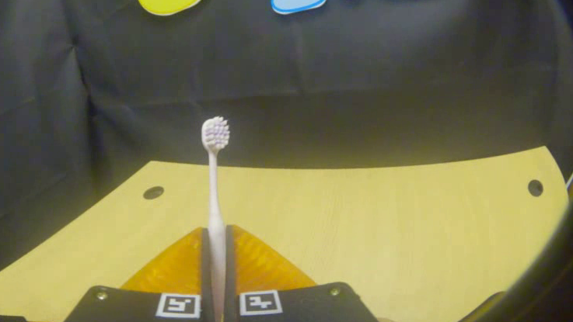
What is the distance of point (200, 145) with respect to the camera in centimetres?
62.9

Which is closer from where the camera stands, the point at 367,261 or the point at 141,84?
the point at 367,261

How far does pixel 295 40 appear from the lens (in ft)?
1.36

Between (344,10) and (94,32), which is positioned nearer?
(344,10)

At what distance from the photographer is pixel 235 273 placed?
0.10 meters

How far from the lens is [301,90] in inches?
18.44

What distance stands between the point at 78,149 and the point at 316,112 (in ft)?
2.63

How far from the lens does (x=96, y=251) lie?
33.9 centimetres

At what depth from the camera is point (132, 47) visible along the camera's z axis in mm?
517

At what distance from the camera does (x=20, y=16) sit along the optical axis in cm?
30.4

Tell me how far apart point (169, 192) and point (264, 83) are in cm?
34.3

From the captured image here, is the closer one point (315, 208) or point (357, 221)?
point (357, 221)

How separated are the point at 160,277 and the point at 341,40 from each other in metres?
0.45

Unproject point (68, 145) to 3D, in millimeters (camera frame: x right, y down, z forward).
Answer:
(-726, -29, 614)

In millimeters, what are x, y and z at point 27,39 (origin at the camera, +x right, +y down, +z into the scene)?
(-799, -415, 371)

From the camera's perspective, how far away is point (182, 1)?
41.3 centimetres

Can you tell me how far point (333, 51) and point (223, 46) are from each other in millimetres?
229

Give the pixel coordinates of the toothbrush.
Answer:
[215, 177]
